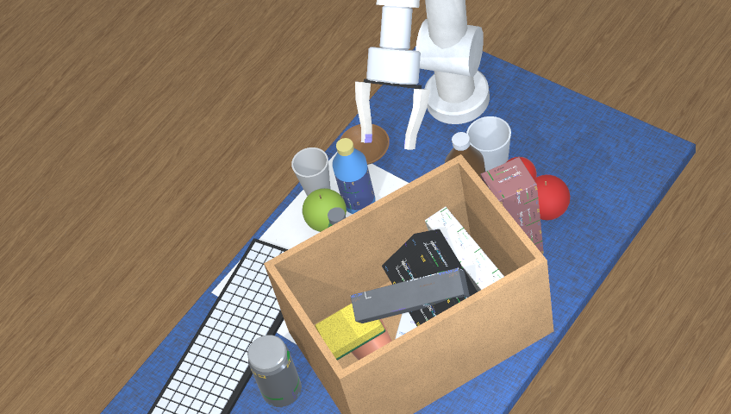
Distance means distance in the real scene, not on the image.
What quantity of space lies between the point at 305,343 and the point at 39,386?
131.4 cm

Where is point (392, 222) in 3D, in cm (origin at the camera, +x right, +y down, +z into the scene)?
(4.6, 2.5, 256.5)

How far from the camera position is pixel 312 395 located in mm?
2579

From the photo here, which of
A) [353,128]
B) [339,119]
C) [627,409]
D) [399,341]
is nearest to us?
[399,341]

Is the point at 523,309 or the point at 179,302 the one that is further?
the point at 179,302

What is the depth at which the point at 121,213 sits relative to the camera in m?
3.888

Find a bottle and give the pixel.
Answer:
(353, 177)

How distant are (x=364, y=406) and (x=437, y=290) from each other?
0.721 ft

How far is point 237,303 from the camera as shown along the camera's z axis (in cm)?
269.0

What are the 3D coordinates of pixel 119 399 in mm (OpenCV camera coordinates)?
(-426, 334, 2631)

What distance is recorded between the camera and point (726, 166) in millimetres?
3695

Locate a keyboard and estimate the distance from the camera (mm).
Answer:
(225, 341), 2648 mm

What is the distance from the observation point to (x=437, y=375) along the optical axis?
8.145ft

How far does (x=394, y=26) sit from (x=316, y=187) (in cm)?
42.0

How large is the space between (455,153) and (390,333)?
32.9 centimetres

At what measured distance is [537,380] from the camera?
3.432 meters

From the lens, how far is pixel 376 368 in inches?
93.25

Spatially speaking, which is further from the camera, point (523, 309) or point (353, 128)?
point (353, 128)

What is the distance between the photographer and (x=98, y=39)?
4.261 meters
